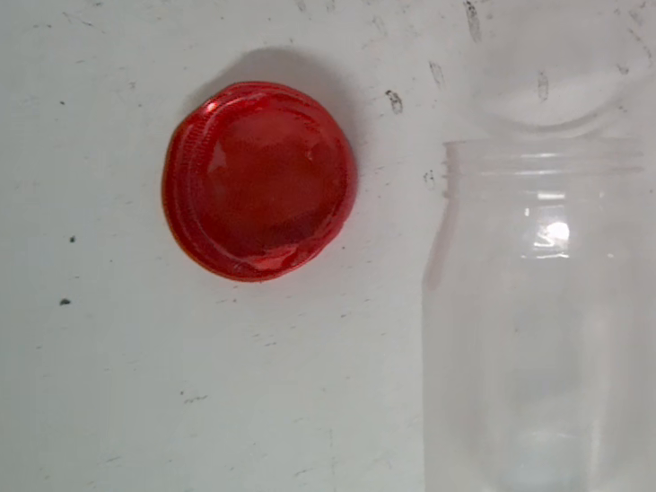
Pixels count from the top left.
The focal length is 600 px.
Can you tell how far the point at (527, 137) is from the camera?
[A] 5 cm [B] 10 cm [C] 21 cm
[C] 21 cm
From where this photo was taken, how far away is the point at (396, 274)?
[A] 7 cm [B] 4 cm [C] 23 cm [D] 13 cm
[C] 23 cm
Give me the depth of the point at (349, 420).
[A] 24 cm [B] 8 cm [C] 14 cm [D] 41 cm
[A] 24 cm
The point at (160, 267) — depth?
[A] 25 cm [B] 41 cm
[A] 25 cm
